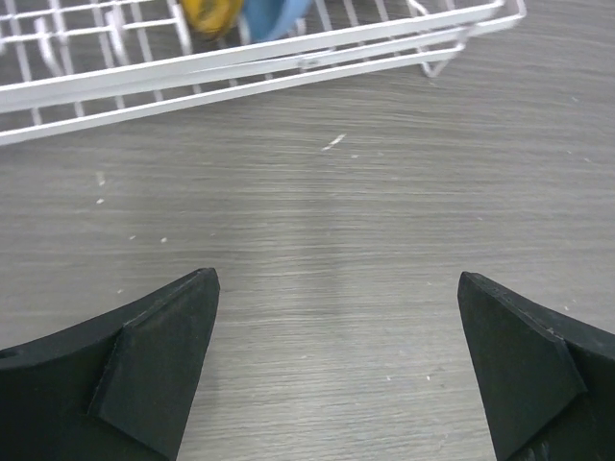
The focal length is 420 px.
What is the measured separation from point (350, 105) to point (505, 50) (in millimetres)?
175

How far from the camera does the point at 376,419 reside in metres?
0.33

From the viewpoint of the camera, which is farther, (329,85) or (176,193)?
(329,85)

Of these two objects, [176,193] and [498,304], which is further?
[176,193]

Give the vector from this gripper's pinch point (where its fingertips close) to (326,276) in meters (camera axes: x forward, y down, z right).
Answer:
(0.192, 0.019, 0.006)

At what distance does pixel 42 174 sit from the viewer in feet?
1.08

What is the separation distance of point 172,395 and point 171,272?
22.4 centimetres

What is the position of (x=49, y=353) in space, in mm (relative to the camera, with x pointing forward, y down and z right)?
(77, 22, -46)

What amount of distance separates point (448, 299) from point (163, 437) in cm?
28.8

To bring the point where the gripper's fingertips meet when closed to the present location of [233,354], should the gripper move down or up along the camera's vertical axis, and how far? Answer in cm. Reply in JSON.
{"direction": "down", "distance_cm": 7.7}

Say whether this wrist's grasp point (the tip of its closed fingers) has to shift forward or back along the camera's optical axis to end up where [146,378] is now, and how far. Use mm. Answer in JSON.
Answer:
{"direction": "back", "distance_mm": 49}

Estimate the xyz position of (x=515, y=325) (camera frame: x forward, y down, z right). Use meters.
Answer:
(0.097, 0.023, 0.051)

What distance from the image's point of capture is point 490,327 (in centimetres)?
11.3

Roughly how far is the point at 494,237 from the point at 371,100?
6.56 inches

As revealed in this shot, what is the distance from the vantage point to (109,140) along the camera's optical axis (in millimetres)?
337

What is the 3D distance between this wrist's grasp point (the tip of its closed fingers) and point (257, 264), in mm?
194

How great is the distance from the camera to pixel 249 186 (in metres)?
0.34

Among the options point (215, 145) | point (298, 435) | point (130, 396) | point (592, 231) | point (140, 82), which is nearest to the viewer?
point (130, 396)

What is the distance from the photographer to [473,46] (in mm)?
390

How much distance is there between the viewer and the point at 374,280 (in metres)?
0.34

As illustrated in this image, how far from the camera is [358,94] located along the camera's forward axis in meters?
0.37

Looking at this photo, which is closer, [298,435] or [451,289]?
[298,435]

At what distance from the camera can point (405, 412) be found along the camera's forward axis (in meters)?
0.33

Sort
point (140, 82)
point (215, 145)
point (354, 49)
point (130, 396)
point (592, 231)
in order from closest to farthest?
1. point (130, 396)
2. point (140, 82)
3. point (354, 49)
4. point (215, 145)
5. point (592, 231)

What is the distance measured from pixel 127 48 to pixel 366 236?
0.780 ft

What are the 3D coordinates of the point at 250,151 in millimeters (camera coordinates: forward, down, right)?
(349, -66, -46)

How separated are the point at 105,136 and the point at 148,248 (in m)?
0.09
